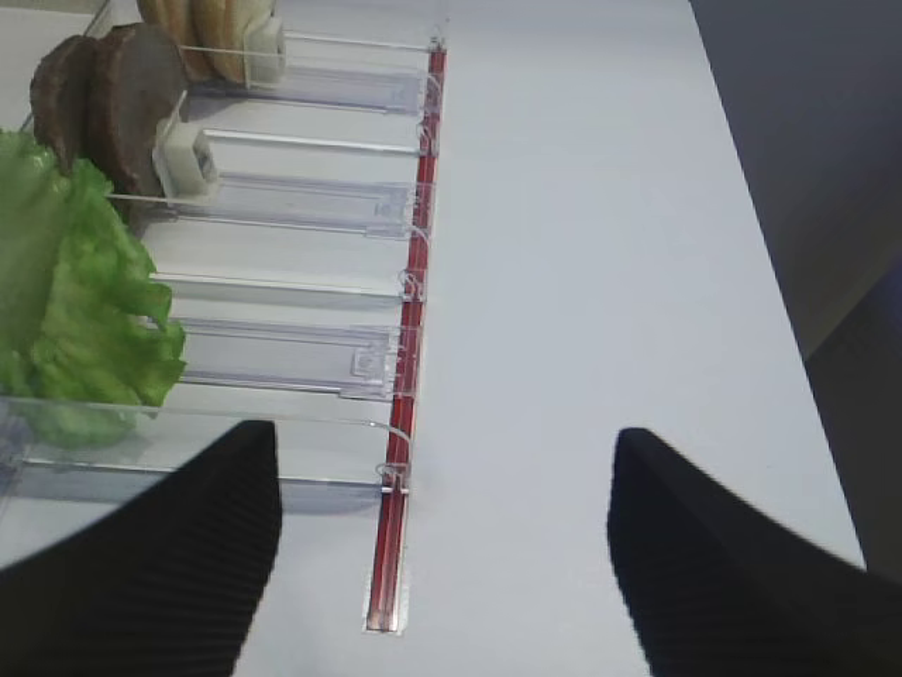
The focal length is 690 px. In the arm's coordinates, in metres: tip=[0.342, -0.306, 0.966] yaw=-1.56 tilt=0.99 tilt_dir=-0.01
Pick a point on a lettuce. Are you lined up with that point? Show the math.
Lettuce: at (89, 334)
Going straight down, the gripper lands at: (437, 644)
Offset right in the image ~ -0.139 m
Offset up in the image ~ 0.102 m
Image right, in the arm's axes = (cos(yaw), sin(yaw)) = (cos(-1.56), sin(-1.56)) = (0.011, -1.000)
Image up, in the arm's axes = (-sin(yaw), cos(yaw)) = (1.000, 0.011)
Move = offset right * image right + offset up * image up = -0.139 * (0.011, -1.000) + 0.102 * (1.000, 0.011) = (0.100, 0.140) m
New position = tip + move = (0.342, -0.306) + (0.100, 0.140) = (0.442, -0.166) m
Distance to move = sqrt(0.100**2 + 0.140**2) = 0.172 m
Lined up (within 0.02 m)? 0.172 >= 0.02, so no
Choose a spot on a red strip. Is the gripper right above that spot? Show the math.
Red strip: at (384, 619)
Going straight down, the gripper lands at: (437, 644)
Offset right in the image ~ -0.021 m
Offset up in the image ~ 0.009 m
Image right, in the arm's axes = (cos(yaw), sin(yaw)) = (cos(-1.56), sin(-1.56)) = (0.011, -1.000)
Image up, in the arm's axes = (-sin(yaw), cos(yaw)) = (1.000, 0.011)
Move = offset right * image right + offset up * image up = -0.021 * (0.011, -1.000) + 0.009 * (1.000, 0.011) = (0.009, 0.021) m
New position = tip + move = (0.342, -0.306) + (0.009, 0.021) = (0.351, -0.285) m
Distance to move = sqrt(0.009**2 + 0.021**2) = 0.023 m
Lined up (within 0.02 m)? 0.023 >= 0.02, so no
